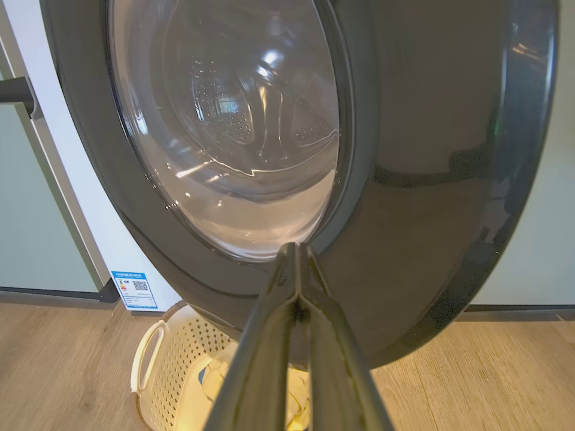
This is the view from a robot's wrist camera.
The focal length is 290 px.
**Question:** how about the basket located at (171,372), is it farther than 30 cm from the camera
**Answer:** yes

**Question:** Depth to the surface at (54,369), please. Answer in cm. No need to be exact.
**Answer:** Roughly 58 cm.

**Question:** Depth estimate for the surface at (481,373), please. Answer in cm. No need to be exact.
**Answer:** I'd say 56 cm.

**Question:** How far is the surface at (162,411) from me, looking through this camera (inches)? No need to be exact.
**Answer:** Around 18 in.

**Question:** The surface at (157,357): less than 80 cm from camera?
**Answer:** yes

